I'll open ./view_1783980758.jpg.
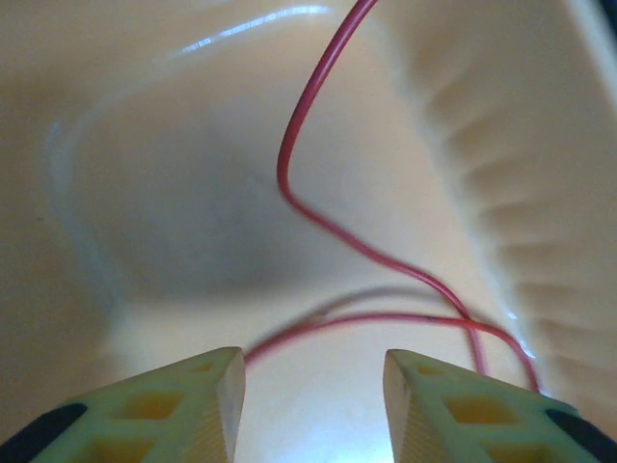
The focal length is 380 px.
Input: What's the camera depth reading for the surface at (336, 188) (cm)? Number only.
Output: 13.8
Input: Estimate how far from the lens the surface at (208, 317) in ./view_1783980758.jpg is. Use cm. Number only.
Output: 13.1
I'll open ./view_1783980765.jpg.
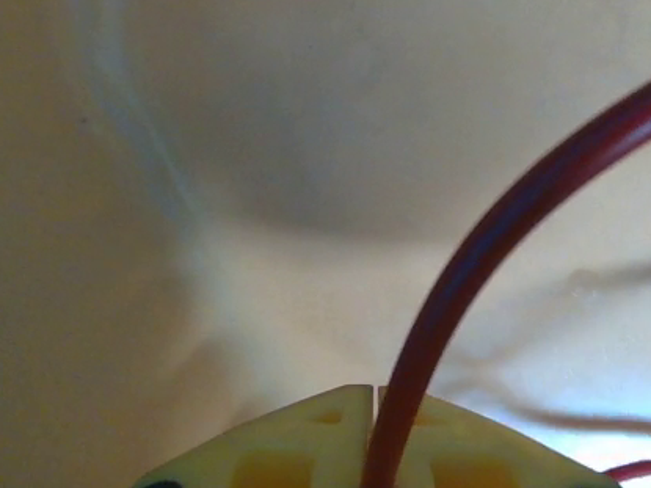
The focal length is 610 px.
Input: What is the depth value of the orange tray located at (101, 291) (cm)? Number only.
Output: 10.6
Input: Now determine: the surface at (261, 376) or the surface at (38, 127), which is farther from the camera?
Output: surface at (261, 376)
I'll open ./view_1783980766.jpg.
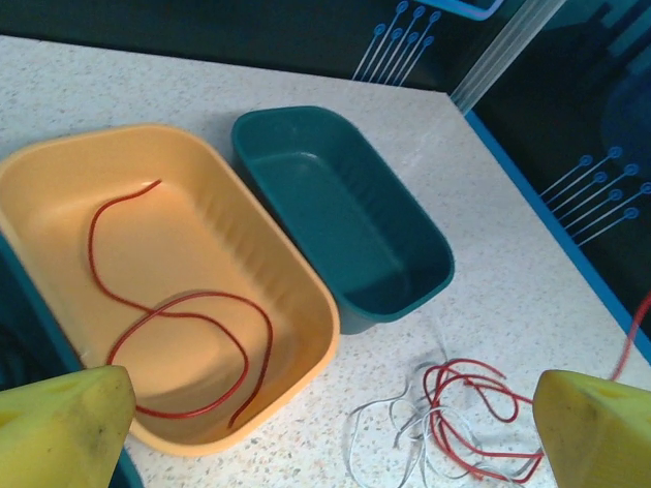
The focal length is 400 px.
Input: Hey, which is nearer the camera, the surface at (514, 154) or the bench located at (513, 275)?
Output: bench located at (513, 275)
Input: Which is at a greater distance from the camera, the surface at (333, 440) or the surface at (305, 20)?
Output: surface at (305, 20)
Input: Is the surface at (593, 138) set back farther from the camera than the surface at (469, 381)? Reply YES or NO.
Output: YES
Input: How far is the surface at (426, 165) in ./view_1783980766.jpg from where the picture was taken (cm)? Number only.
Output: 60.8
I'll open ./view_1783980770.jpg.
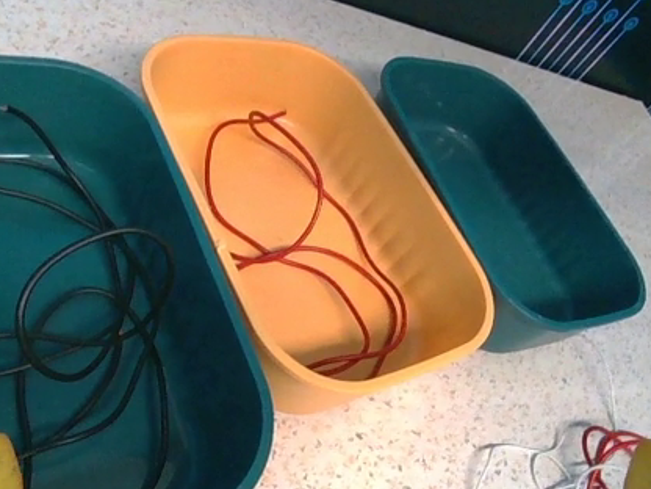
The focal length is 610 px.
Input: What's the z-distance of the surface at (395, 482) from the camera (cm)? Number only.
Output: 33.9
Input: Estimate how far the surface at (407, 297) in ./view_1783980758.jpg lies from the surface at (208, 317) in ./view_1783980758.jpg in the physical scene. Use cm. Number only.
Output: 7.3
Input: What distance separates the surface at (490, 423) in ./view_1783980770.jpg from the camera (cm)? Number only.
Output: 39.4
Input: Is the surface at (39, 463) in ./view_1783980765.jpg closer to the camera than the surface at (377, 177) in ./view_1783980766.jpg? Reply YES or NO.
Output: YES
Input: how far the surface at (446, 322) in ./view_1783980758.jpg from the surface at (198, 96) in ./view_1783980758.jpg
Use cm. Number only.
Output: 12.3
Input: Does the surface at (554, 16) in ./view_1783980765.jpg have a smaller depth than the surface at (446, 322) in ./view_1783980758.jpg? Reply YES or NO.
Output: YES
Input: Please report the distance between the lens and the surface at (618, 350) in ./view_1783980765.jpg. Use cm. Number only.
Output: 11.8
